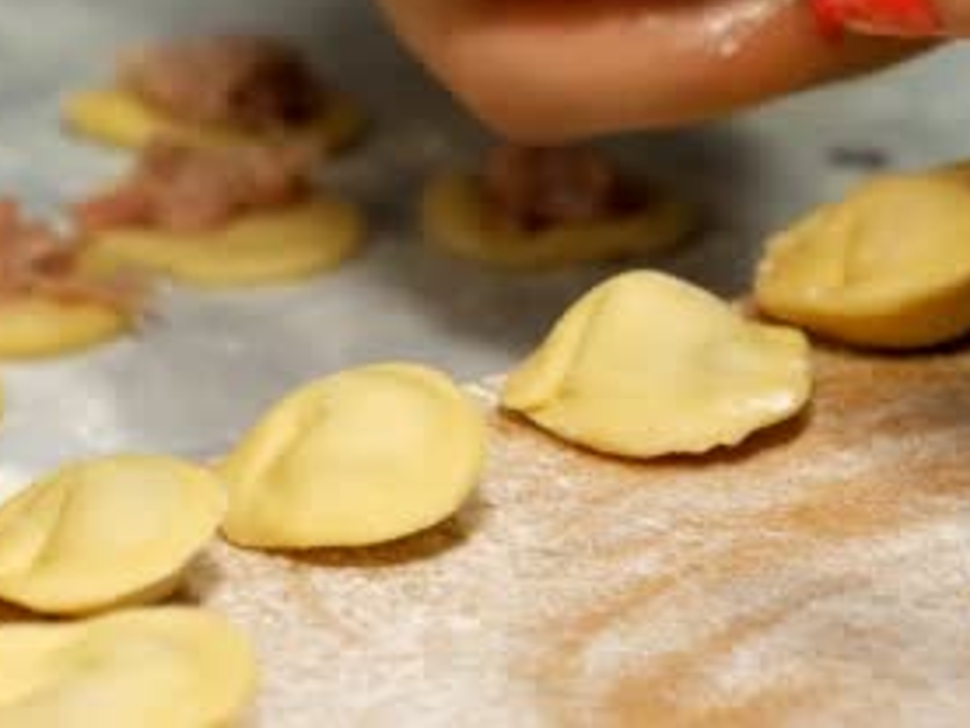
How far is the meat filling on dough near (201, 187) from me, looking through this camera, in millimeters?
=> 612 millimeters.
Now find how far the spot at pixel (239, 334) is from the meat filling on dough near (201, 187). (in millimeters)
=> 32 millimeters.
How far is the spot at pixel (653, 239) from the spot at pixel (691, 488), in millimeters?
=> 116 millimeters.
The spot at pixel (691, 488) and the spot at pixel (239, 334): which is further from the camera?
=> The spot at pixel (239, 334).
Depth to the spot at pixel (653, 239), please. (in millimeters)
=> 607 millimeters.
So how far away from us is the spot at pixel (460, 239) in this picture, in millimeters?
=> 607 millimeters.
